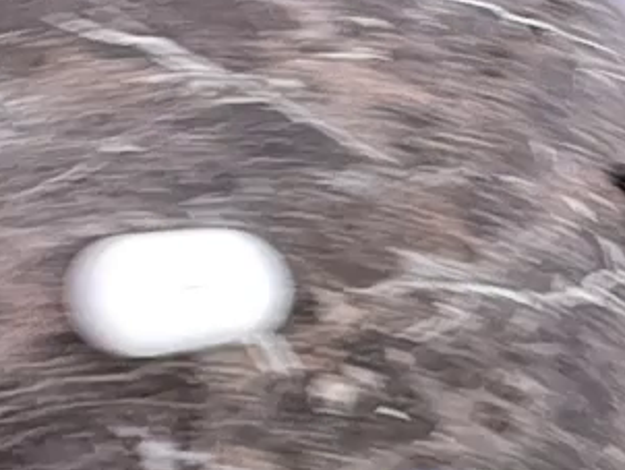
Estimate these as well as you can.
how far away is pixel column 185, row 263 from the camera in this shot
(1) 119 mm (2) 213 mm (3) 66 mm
(2) 213 mm
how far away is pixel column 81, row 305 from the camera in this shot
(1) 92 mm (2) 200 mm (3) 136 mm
(2) 200 mm
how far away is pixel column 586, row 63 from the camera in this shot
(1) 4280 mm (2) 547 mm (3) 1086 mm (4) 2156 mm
(2) 547 mm
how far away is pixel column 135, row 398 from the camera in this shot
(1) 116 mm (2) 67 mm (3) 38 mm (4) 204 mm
(4) 204 mm
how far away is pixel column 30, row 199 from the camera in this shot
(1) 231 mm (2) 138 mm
(1) 231 mm
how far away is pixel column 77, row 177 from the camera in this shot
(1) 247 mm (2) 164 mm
(1) 247 mm
